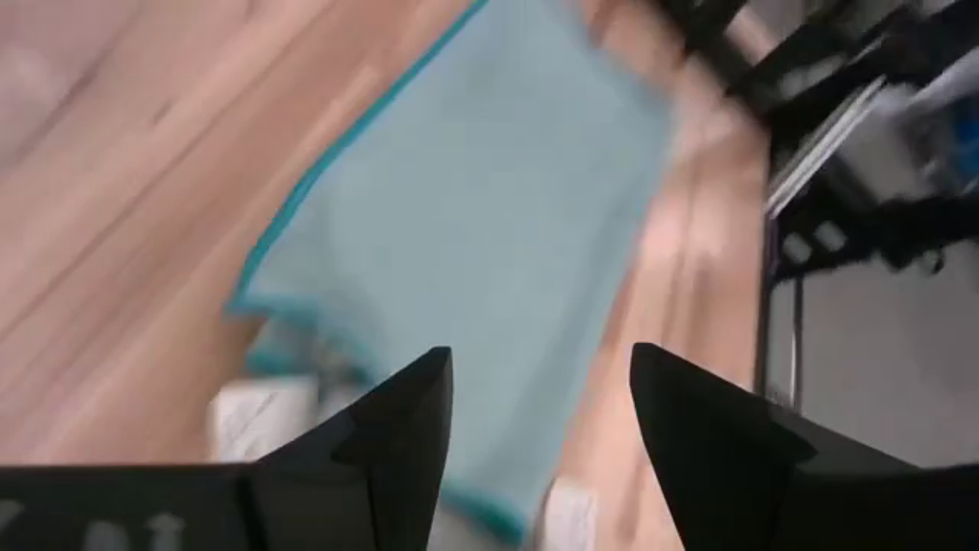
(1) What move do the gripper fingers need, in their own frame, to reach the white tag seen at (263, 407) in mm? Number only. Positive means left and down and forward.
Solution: [101, 58, 69]
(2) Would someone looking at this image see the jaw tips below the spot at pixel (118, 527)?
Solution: no
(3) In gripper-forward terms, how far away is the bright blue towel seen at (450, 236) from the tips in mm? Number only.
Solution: 171
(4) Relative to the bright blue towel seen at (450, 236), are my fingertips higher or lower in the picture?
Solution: lower
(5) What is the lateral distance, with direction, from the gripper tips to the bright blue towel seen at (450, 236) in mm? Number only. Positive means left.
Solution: 35
